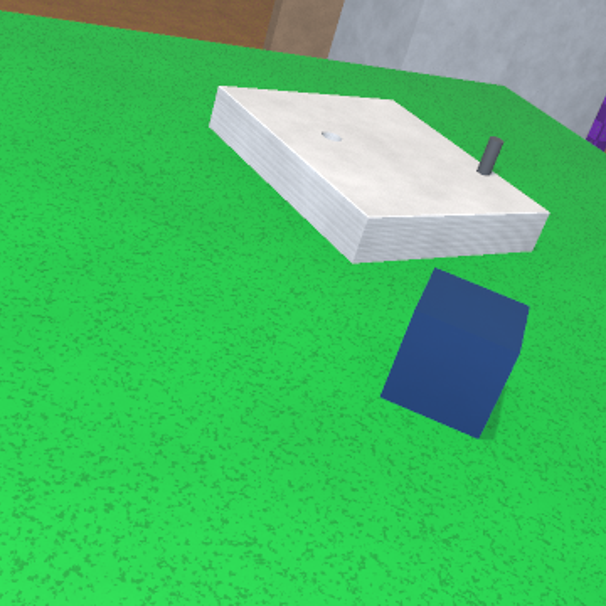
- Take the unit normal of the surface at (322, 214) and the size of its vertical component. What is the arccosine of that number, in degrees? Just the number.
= 90
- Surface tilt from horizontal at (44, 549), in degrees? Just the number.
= 0
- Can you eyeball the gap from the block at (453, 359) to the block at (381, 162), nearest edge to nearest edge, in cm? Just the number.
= 6.5
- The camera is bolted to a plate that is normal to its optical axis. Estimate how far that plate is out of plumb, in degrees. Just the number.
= 30
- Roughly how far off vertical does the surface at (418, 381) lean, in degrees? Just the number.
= 0
